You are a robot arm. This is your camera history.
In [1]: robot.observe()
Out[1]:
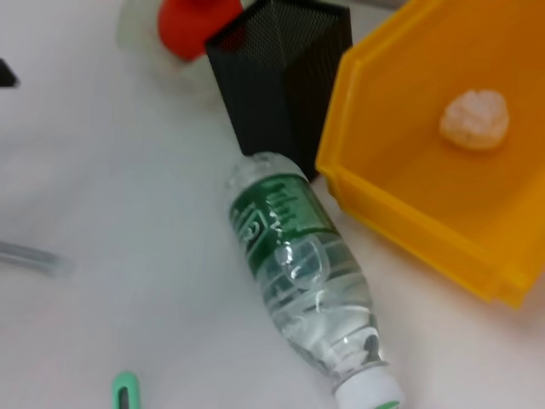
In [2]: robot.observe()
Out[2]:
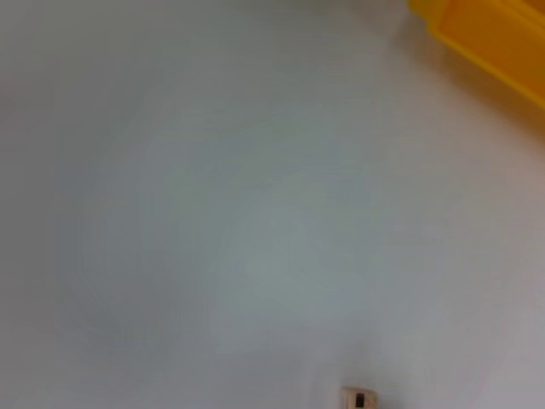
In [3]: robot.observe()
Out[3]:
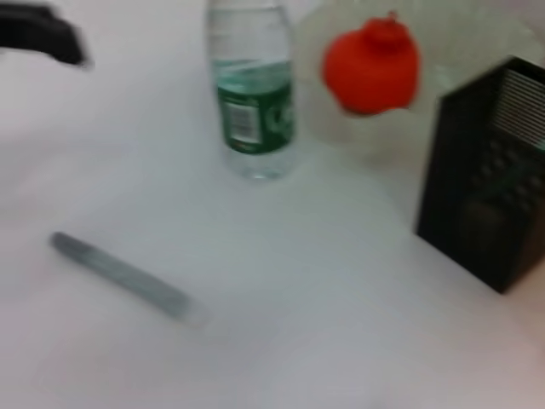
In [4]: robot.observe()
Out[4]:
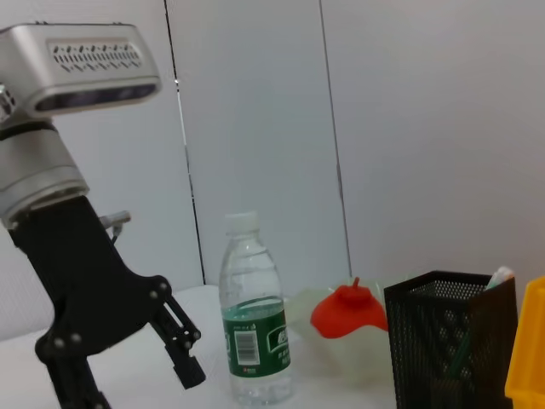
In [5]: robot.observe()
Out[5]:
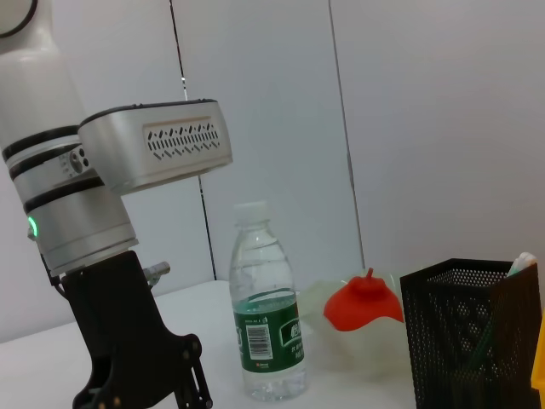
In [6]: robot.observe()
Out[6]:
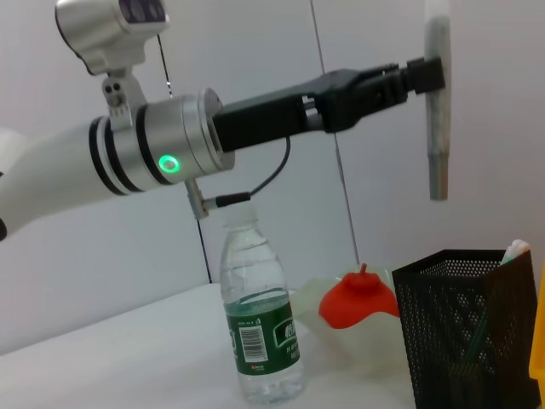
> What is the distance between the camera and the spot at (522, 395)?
0.352 m
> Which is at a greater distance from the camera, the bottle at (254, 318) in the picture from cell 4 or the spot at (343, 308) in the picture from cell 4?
the spot at (343, 308) in the picture from cell 4
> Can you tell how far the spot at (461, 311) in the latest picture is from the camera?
0.344 m
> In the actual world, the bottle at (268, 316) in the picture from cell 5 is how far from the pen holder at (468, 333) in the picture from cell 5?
0.171 m
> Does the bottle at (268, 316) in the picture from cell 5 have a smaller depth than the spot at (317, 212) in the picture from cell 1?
no
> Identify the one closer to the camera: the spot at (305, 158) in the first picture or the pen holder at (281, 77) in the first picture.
the pen holder at (281, 77) in the first picture
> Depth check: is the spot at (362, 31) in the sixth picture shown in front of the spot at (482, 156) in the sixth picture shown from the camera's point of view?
no
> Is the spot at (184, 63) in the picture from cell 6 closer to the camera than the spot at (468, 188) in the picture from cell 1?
no
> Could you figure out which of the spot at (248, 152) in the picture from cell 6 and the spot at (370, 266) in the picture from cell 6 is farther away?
the spot at (248, 152) in the picture from cell 6
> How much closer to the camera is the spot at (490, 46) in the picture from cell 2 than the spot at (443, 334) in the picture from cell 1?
0.088 m
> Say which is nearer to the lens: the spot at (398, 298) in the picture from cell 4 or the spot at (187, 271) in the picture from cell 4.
the spot at (398, 298) in the picture from cell 4
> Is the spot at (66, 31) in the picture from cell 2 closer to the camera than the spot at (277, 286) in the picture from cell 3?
yes
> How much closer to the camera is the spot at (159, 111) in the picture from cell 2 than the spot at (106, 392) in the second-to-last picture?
0.055 m
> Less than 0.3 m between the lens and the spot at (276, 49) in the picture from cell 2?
yes
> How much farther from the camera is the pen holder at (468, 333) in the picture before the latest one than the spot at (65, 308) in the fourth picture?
0.060 m
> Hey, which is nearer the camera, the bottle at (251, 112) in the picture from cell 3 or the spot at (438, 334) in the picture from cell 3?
the spot at (438, 334) in the picture from cell 3
